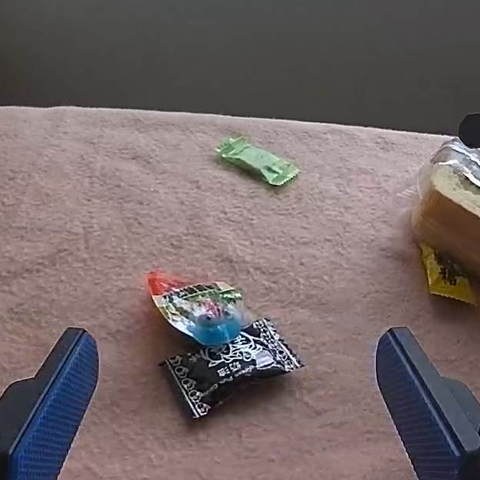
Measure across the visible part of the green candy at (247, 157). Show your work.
Real size ≈ 5.1 cm
Edges: (219, 144), (293, 179)
Size in pixels = √((293 - 219)² + (179 - 144)²) = 82 px
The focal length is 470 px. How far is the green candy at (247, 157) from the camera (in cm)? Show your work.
Distance from the camera = focal length · real size / size in pixels = 470 · 5.1 / 82 = 29.2 cm
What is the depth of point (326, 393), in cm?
18.2
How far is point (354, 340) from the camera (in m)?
0.203
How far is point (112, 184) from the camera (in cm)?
25.8
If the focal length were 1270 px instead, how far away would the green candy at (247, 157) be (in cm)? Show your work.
Distance from the camera = focal length · real size / size in pixels = 1270 · 5.1 / 82 = 79.0 cm
